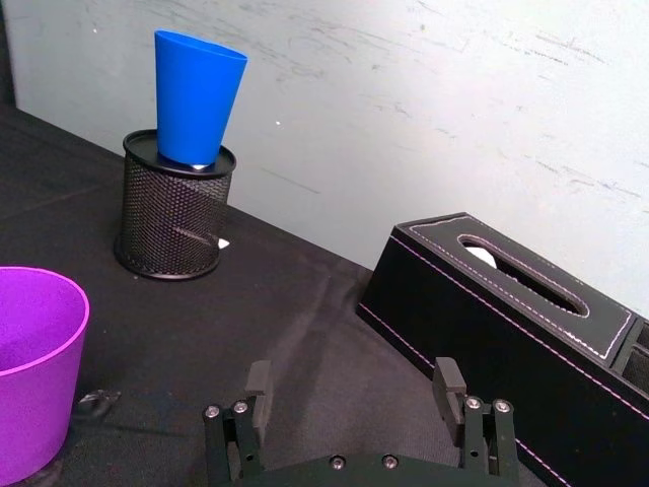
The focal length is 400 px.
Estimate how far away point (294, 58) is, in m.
0.65
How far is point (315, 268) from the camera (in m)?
0.41
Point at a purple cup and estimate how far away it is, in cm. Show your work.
Location: (44, 306)
Endpoints: (44, 270), (44, 466)
Span in the image = 466 − 270 = 196 px
True span ≈ 9.2 cm
Distance from the camera = focal length × true span ÷ span in the image = 400 × 9.2 ÷ 196 = 18.8 cm
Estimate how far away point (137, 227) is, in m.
0.31
